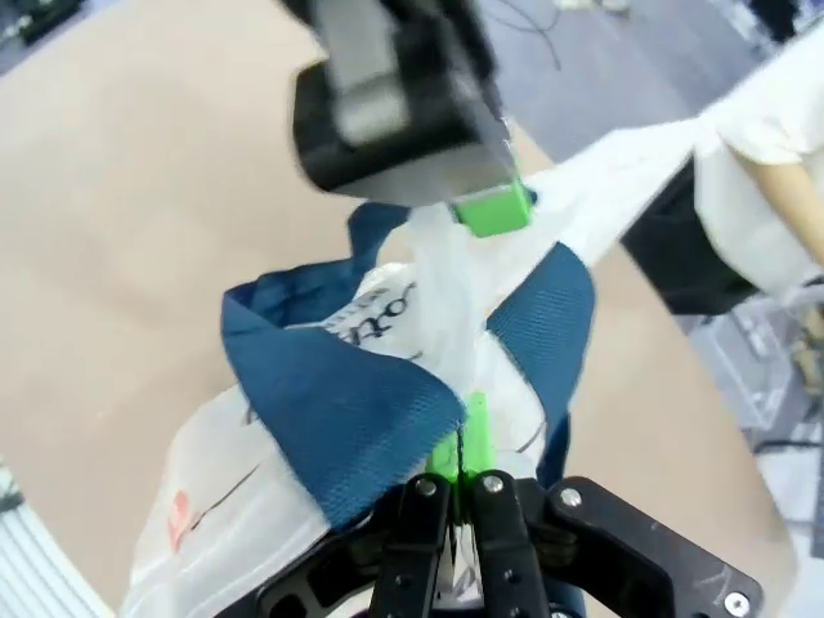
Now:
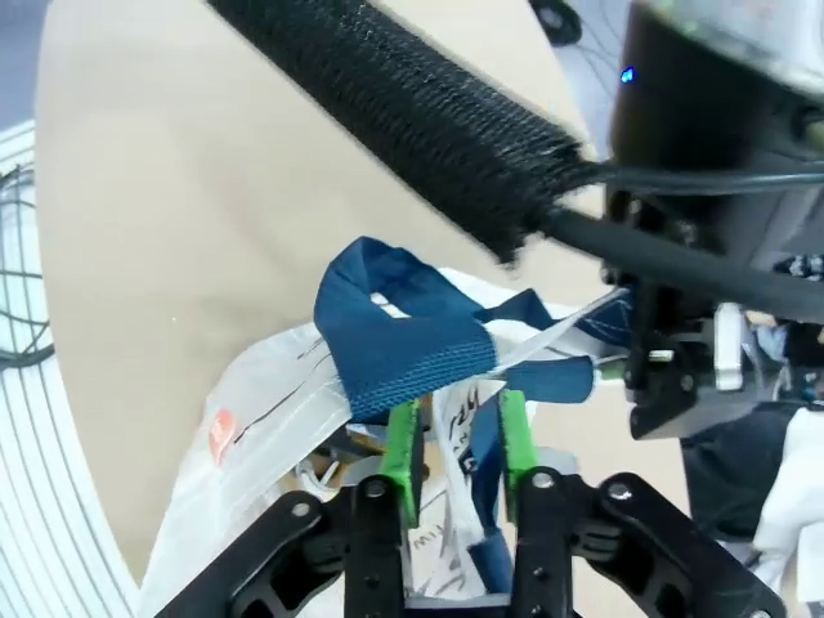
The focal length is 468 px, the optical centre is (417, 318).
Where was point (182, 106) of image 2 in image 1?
[25, 193]
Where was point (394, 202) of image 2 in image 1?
[256, 188]
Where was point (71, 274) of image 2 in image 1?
out of view
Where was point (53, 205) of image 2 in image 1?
out of view
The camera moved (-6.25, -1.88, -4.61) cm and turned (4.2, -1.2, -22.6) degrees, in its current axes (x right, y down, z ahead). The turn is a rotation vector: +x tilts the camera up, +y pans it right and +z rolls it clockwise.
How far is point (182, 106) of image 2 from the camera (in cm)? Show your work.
Match in image 1: (25, 193)
Lens distortion: too large to triangulate
Estimated depth ≈ 37.9 cm
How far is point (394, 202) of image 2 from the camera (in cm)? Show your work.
Match in image 1: (256, 188)
Lens distortion: too large to triangulate
Estimated depth ≈ 44.2 cm
